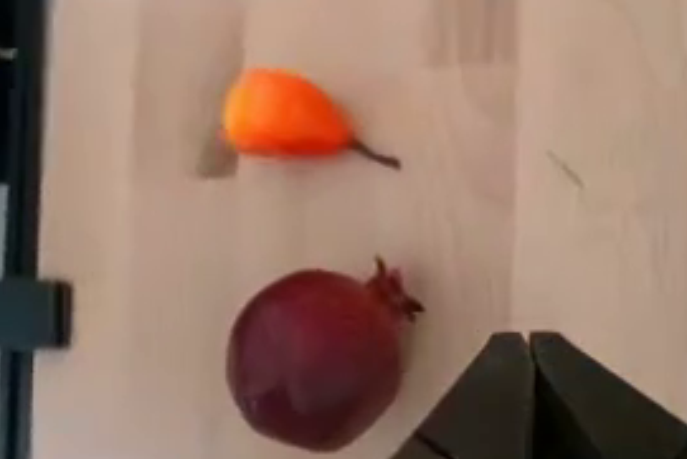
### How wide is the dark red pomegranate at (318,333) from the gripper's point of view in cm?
4.3

